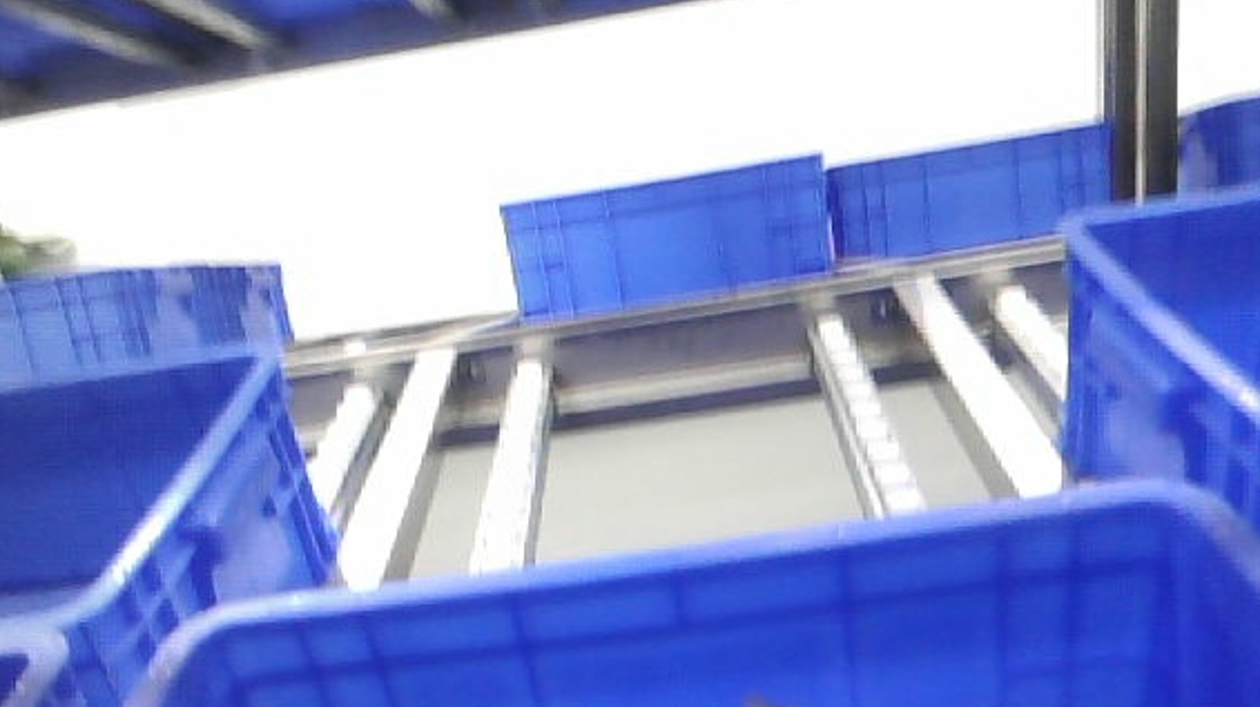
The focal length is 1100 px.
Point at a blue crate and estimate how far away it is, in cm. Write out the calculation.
Location: (719, 233)
Edges: (513, 265), (823, 215)
Size in pixels = √((823 − 513)² + (265 − 215)²) = 314 px
Physical size ≈ 42.0 cm
Distance from the camera = focal length × physical size / size in pixels = 1100 × 42.0 / 314 = 147.1 cm
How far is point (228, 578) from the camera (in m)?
0.624
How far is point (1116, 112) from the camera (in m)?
1.836
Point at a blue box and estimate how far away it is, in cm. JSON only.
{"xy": [997, 190], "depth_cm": 180.1}
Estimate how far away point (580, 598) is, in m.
0.463
